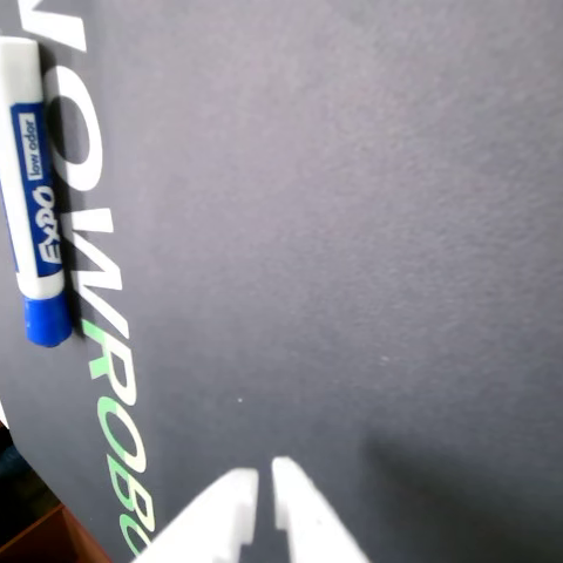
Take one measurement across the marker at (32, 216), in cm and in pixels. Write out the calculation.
Physical span ≈ 11.7 cm
Endpoints: (3, 35), (54, 346)
Apparent span = √((54 − 3)² + (346 − 35)²) = 315 px
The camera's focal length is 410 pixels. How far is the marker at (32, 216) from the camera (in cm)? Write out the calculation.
Distance = focal length × physical span ÷ apparent span = 410 × 11.7 ÷ 315 = 15.2 cm
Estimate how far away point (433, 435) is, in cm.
8.3
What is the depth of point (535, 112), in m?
0.056
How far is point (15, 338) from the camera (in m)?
0.255
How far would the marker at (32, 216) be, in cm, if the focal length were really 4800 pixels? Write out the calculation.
Distance = focal length × physical span ÷ apparent span = 4800 × 11.7 ÷ 315 = 178.3 cm
